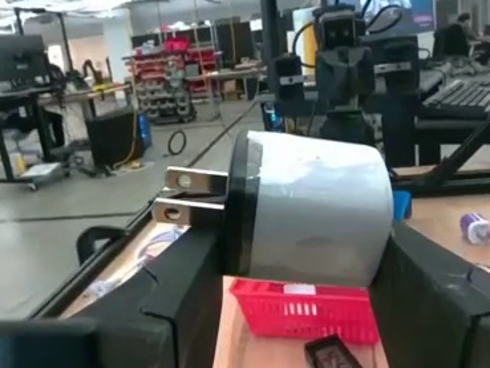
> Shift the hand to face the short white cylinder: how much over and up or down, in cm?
0.2 centimetres right / 1.4 centimetres up
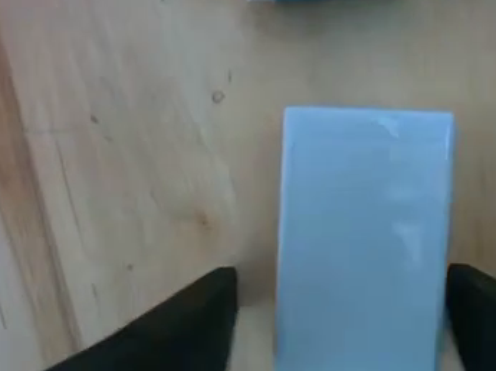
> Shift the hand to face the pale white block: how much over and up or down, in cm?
0.1 centimetres right / 1.7 centimetres up
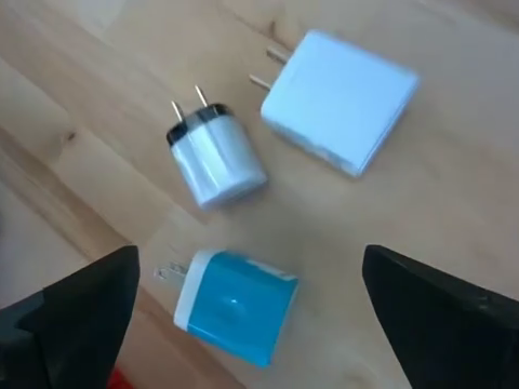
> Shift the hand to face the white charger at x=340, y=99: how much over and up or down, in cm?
3.1 centimetres right / 4.6 centimetres up
